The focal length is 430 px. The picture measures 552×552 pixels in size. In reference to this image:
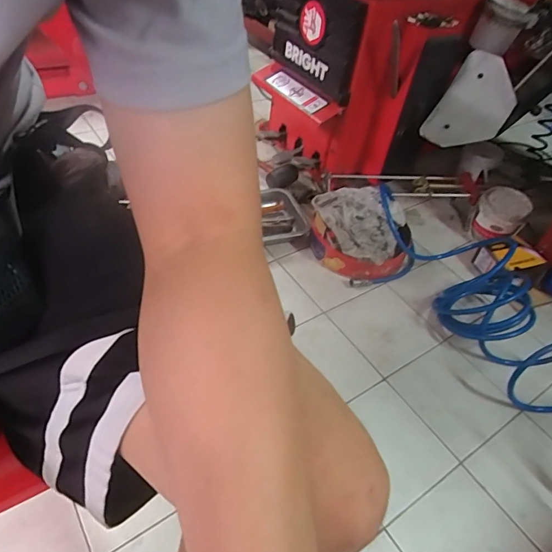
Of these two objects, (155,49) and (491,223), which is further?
(491,223)

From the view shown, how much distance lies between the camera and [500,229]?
3.582ft

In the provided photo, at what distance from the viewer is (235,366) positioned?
20.4 centimetres

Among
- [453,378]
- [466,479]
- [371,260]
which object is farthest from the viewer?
[371,260]

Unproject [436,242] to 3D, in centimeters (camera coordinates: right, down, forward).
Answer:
(44.7, -9.4, 120.4)

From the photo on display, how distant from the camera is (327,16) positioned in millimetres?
1021

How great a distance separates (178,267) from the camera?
0.237 m

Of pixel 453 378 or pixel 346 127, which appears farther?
pixel 346 127

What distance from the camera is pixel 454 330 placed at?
932 millimetres

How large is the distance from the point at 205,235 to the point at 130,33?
0.102 metres

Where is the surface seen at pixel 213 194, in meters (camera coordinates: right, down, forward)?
(-0.034, -0.045, 0.235)

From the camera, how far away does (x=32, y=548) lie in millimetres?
623

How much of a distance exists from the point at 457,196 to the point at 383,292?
37.8 centimetres

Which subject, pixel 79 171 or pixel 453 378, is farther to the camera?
pixel 453 378

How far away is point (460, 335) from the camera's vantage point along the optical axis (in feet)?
3.000

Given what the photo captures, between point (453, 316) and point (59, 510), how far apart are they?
33.18 inches

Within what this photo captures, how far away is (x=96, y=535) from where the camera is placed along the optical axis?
0.643 metres

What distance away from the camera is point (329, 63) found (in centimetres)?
106.0

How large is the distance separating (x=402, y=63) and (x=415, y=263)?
1.549 feet

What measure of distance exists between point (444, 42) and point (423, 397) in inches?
30.70

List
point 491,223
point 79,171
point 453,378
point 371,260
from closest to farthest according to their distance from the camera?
1. point 79,171
2. point 453,378
3. point 371,260
4. point 491,223

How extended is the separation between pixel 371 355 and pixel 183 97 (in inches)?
31.26

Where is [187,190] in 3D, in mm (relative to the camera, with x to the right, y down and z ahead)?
(-48, -46, 232)
